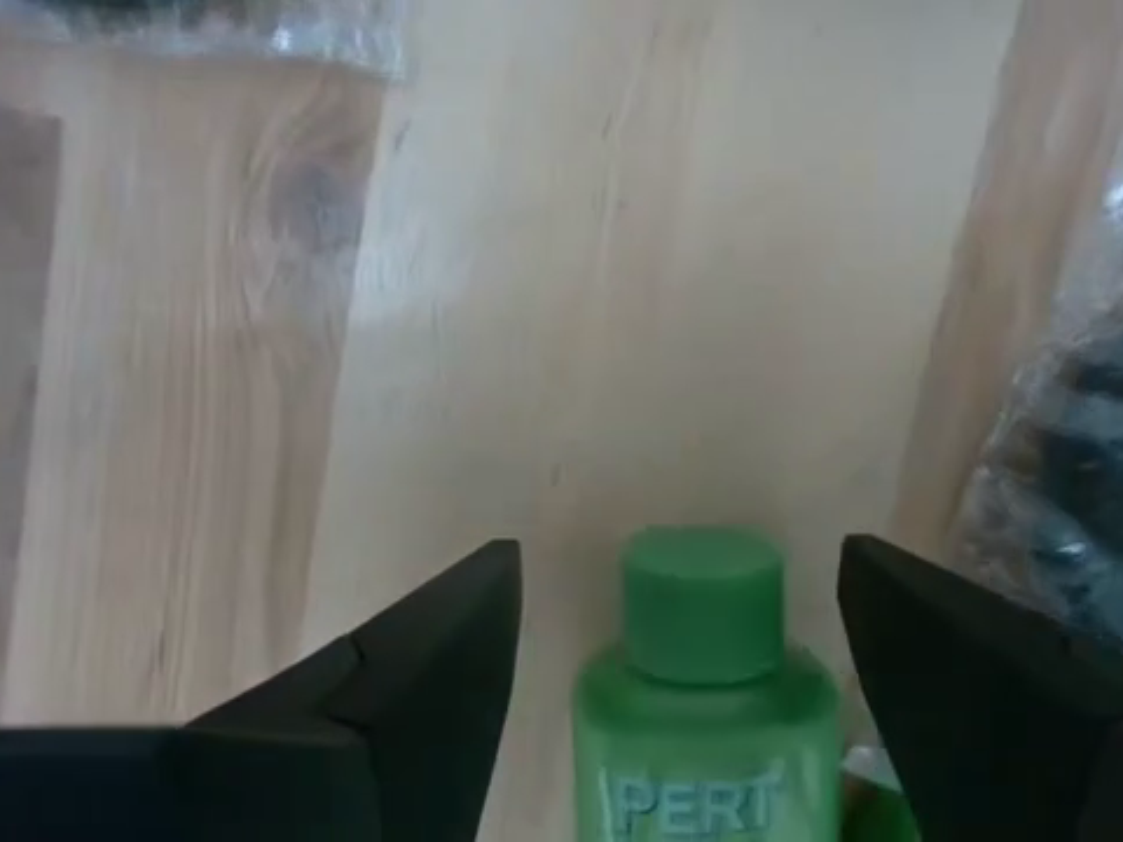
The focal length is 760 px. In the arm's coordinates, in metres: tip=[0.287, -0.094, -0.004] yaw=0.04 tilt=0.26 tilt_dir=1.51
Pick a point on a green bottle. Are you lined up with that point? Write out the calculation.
Green bottle: at (705, 705)
Spot straight below the gripper: (690, 561)
Gap right in the image: about 0.000 m
Gap up in the image: about -0.015 m
Image right, in the arm's axes = (cos(yaw), sin(yaw)) = (cos(0.04), sin(0.04)) = (0.999, 0.040)
Image up, in the arm's axes = (-sin(yaw), cos(yaw)) = (-0.040, 0.999)
Move = gap right * image right + gap up * image up = 0.000 * (0.999, 0.040) + (-0.015) * (-0.040, 0.999) = (0.001, -0.015) m
Target = tip + move = (0.287, -0.094) + (0.001, -0.015) = (0.288, -0.109) m
Distance to move = sqrt(0.001^2 + (-0.015)^2) = 0.015 m
Lined up (within 0.02 m)? 0.015 < 0.02, so yes
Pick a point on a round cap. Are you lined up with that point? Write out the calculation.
Round cap: at (700, 571)
Spot straight below the gripper: (690, 561)
Gap right in the image: about 0.000 m
Gap up in the image: about 0.001 m
Image right, in the arm's axes = (cos(yaw), sin(yaw)) = (cos(0.04), sin(0.04)) = (0.999, 0.040)
Image up, in the arm's axes = (-sin(yaw), cos(yaw)) = (-0.040, 0.999)
Move = gap right * image right + gap up * image up = 0.000 * (0.999, 0.040) + 0.001 * (-0.040, 0.999) = (0.000, 0.001) m
Target = tip + move = (0.287, -0.094) + (0.000, 0.001) = (0.287, -0.093) m
Distance to move = sqrt(0.000^2 + 0.001^2) = 0.001 m
Lined up (within 0.02 m)? 0.001 < 0.02, so yes
